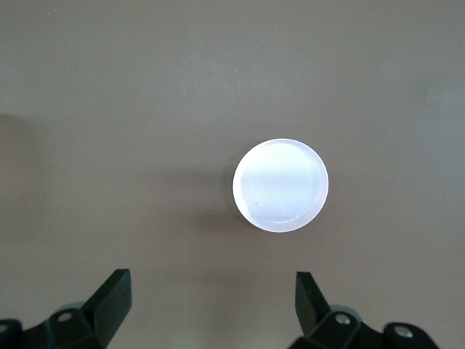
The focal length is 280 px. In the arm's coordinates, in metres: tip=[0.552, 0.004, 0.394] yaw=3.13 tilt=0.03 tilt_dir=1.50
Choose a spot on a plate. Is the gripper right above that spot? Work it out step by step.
Plate: pixel (280, 182)
Going straight down, the gripper lands at: (227, 176)
Gap right in the picture ≈ 0.103 m
Gap up in the picture ≈ -0.012 m
Picture right, in the arm's axes = (cos(yaw), sin(yaw)) = (cos(3.13), sin(3.13)) = (-1.000, 0.012)
Picture up, in the arm's axes = (-sin(yaw), cos(yaw)) = (-0.012, -1.000)
Move = gap right × picture right + gap up × picture up = 0.103 × (-1.000, 0.012) + (-0.012) × (-0.012, -1.000) = (-0.103, 0.013) m
New position = tip + move = (0.552, 0.004) + (-0.103, 0.013) = (0.449, 0.017) m
Length of the move = √((-0.103)² + 0.013²) = 0.104 m
Lined up (within 0.02 m)? 0.104 ≥ 0.02, so no
